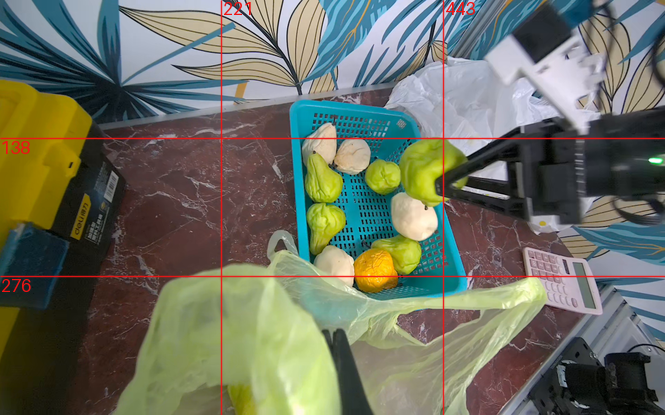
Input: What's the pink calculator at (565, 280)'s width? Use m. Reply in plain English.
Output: The breadth of the pink calculator at (565, 280) is about 0.160 m.
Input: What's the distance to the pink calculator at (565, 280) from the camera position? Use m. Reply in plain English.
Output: The distance from the camera to the pink calculator at (565, 280) is 0.534 m.
